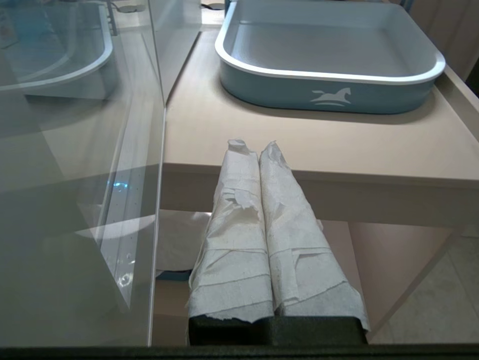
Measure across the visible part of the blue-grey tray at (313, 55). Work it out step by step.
Physical size ~ 34.0 cm
Edges: (216, 51), (444, 61)
Size in the image = sqrt((444 - 216)**2 + (61 - 51)**2) = 228 px
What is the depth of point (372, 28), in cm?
69.4
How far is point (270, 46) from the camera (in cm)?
63.9
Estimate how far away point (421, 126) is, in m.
0.463
